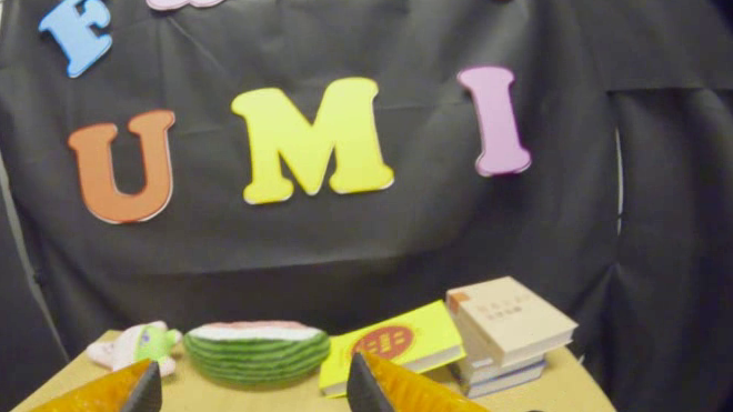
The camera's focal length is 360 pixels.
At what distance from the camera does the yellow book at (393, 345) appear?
Estimated at 0.638 m.
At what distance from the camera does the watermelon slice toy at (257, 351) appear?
Estimated at 0.588 m.
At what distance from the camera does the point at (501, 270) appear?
Estimated at 0.922 m.
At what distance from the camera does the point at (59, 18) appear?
Estimated at 0.718 m.
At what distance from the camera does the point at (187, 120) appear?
Estimated at 0.813 m.
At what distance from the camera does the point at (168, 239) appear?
Estimated at 0.839 m.
